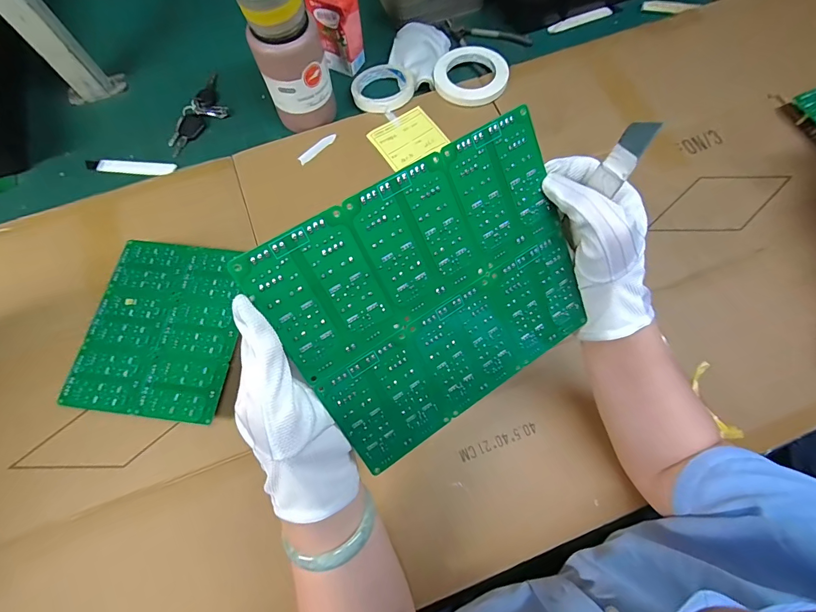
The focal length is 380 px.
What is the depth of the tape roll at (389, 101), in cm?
58.6
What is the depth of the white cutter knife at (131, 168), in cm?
57.1
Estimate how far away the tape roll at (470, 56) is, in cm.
59.5
